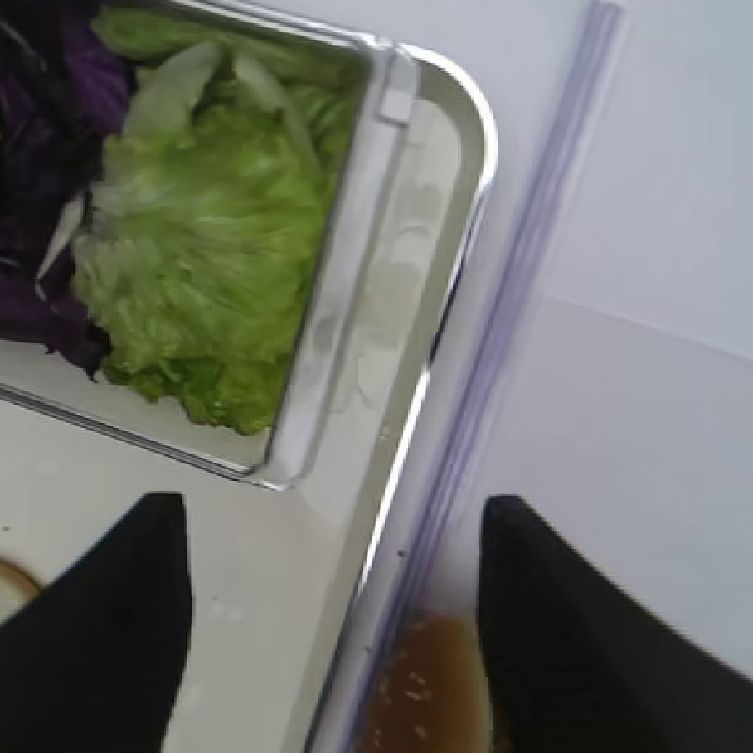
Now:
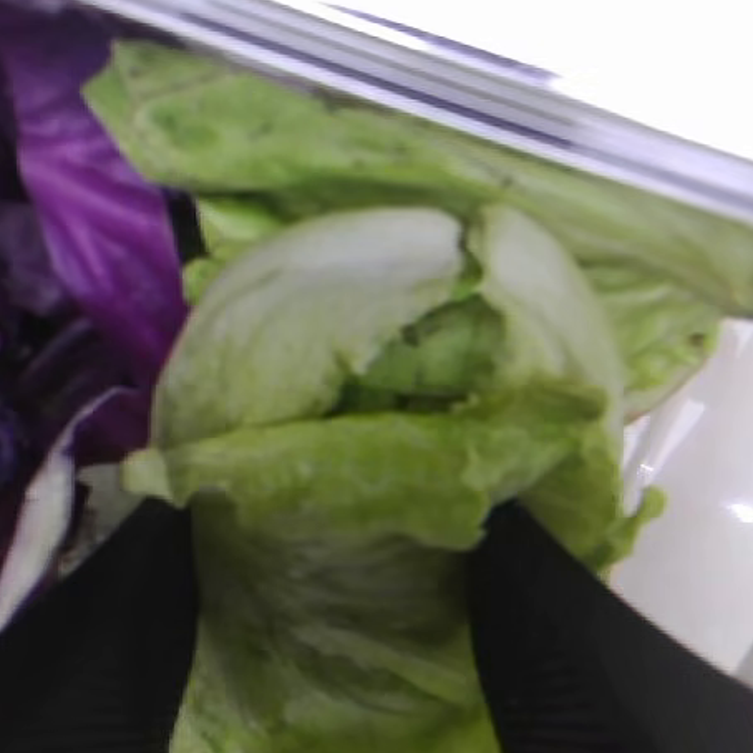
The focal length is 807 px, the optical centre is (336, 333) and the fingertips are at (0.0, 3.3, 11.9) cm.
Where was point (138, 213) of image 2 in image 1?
[112, 76]
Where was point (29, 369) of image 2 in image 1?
[66, 148]
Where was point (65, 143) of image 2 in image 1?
[84, 51]
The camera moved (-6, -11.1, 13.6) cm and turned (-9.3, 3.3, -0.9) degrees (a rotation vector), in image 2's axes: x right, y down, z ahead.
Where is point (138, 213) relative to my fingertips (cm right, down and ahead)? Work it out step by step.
Match in image 1: (112, 76)
Lens distortion: small
Corrected for the turn = (112, 76) rotated by (9.3, -3.3, 0.9) degrees = (49, -88)
Shift in y = -88 - 213 = -301 px
Pixels from centre = -88 - 333 = -421 px
Depth = (focal length * move down - pixels from centre * move ahead) / shift = (807 * (-11.1) - (-421) * 13.6) / (-301) = (-8957.7 - (-5725.6)) / (-301) = -3232.1 / (-301) = 10.7 cm
Right of the camera = (x - centre x) * depth / focal length = (138 - 336) * 10.7 / 807 = -2.6 cm
Down from the camera = (y - centre y) * depth / focal length = (213 - 333) * 10.7 / 807 = -1.6 cm
From the fingertips = (right, down, depth) - fingertips = (-2.6, -1.6, 10.7) - (0.0, 3.3, 11.9) = (-2.6, -4.9, -1.2) cm
Between the fingers? no
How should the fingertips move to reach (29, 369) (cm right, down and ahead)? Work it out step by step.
Match in image 1: (66, 148)
Lens distortion: small
Corrected for the turn = (66, 148) rotated by (9.3, -3.3, 0.9) degrees = (1, -7)
Shift in y = -7 - 369 = -376 px
Pixels from centre = -7 - 333 = -340 px
Depth = (focal length * move down - pixels from centre * move ahead) / shift = (807 * (-11.1) - (-340) * 13.6) / (-376) = (-8957.7 - (-4624)) / (-376) = -4333.7 / (-376) = 11.5 cm
Right of the camera = (x - centre x) * depth / focal length = (29 - 336) * 11.5 / 807 = -4.4 cm
Down from the camera = (y - centre y) * depth / focal length = (369 - 333) * 11.5 / 807 = 0.5 cm
From the fingertips = (right, down, depth) - fingertips = (-4.4, 0.5, 11.5) - (0.0, 3.3, 11.9) = (-4.4, -2.8, -0.4) cm
Between the fingers? no
